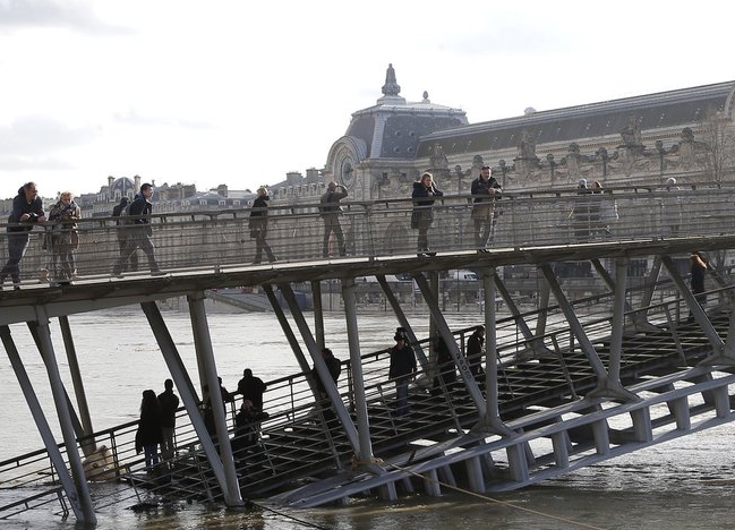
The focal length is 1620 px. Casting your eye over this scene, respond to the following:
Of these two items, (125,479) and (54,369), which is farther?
(125,479)

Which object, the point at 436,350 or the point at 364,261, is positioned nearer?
the point at 364,261

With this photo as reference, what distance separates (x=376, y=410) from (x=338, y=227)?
3208 millimetres

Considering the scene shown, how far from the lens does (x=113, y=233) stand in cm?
1785

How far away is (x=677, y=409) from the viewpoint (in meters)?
21.4

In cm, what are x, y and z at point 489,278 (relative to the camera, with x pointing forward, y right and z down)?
(1989, 150, 16)

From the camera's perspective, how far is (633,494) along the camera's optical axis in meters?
21.1

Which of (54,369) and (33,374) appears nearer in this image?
(54,369)

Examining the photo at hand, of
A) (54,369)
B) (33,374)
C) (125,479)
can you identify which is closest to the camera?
(54,369)

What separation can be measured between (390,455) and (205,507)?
2.48 m

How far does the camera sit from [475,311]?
78207 mm

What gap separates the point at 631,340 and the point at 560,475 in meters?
3.98

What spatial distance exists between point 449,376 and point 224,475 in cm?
486

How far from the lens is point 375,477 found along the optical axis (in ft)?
62.9

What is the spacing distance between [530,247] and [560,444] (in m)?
2.57

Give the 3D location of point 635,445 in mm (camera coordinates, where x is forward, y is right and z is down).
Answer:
(20761, 3451, 2322)

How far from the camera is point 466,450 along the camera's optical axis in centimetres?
2016

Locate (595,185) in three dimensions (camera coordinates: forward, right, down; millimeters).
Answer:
(21410, 3008, -1055)

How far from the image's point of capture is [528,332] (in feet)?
74.0

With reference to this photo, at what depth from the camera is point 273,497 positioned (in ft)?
63.5

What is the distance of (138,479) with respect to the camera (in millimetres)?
20985

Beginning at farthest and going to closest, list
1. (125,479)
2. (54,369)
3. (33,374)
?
(33,374) > (125,479) > (54,369)

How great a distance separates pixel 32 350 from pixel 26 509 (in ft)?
150
